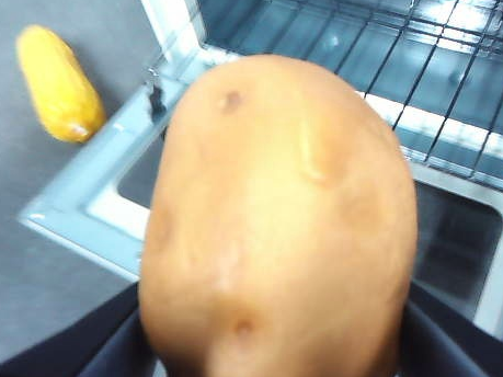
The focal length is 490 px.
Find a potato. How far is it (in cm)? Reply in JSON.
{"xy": [278, 242], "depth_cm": 7.9}
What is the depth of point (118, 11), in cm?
46.6
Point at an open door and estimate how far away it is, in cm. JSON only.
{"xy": [99, 204], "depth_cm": 30.2}
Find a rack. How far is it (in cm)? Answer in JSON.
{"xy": [437, 68], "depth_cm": 34.4}
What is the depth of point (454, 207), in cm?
29.5
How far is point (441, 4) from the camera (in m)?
0.350
